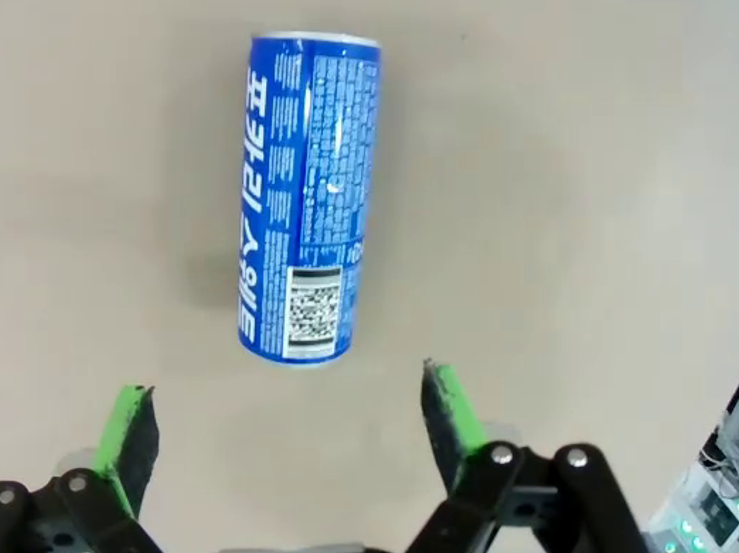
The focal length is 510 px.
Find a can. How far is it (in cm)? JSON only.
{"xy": [305, 197], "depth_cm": 18.6}
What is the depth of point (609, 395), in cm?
29.1
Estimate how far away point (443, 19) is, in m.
0.211
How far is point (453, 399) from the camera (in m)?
0.141
